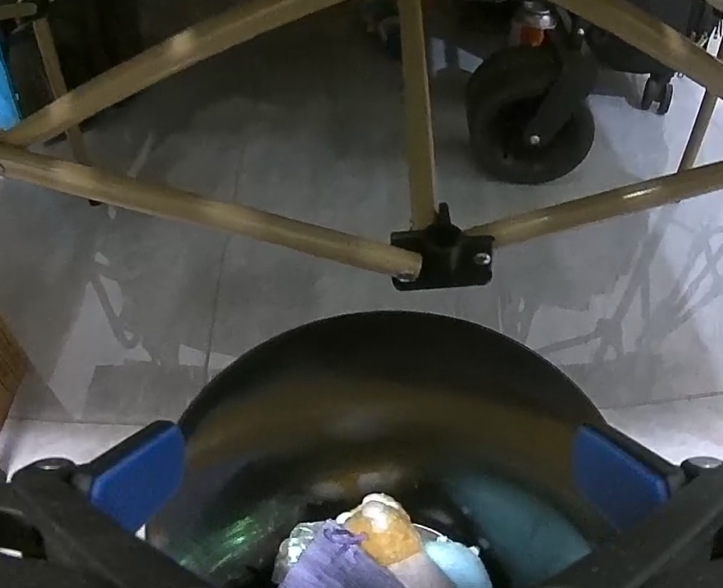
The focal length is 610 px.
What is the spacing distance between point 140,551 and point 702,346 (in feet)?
2.231

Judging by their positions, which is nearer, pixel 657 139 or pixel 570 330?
pixel 570 330

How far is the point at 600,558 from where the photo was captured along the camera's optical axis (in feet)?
0.225

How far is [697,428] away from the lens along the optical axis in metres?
0.546

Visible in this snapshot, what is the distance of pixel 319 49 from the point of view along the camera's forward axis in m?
1.034

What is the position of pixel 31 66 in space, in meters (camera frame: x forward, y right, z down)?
(0.784, -0.502, -0.340)

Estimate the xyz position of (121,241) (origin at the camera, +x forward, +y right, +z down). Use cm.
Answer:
(73.0, -30.2, -6.5)

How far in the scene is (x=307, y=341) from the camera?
0.961 feet

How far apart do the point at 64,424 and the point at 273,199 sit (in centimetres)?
37.8

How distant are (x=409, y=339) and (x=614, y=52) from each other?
2.468ft

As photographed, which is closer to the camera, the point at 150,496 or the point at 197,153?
the point at 150,496

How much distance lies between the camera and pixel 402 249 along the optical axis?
0.914 feet

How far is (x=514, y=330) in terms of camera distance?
63.4 cm

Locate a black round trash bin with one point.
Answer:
[385, 376]

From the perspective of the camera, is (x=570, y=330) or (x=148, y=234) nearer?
(x=570, y=330)

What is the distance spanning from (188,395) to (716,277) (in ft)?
2.087

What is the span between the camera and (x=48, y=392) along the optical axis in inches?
23.08

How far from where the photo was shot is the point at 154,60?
0.679 feet

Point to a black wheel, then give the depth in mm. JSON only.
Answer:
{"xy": [533, 129], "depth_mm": 704}
